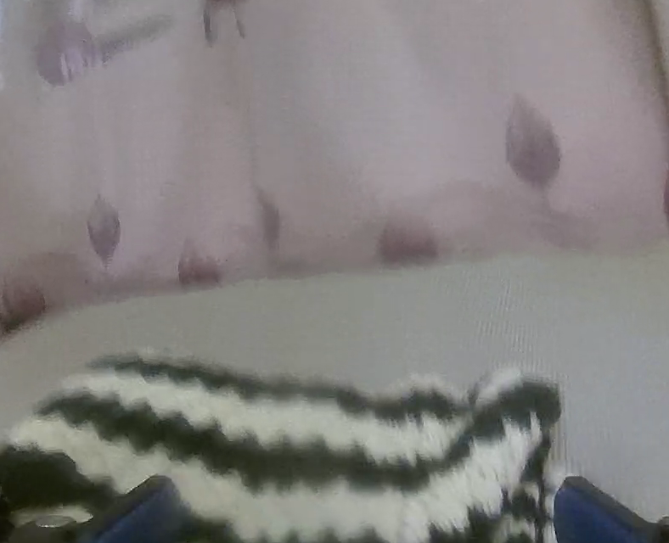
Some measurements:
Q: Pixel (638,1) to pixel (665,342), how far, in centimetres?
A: 33.0 centimeters.
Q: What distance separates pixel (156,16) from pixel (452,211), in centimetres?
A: 38.6 centimeters.
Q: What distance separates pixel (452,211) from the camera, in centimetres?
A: 61.6 centimeters.
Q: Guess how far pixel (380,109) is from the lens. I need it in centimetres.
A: 59.6 centimeters.
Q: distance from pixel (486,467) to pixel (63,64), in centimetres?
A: 70.8 centimeters.
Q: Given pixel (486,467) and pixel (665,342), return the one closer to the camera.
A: Pixel (486,467).
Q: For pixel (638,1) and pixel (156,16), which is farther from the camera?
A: Pixel (156,16).
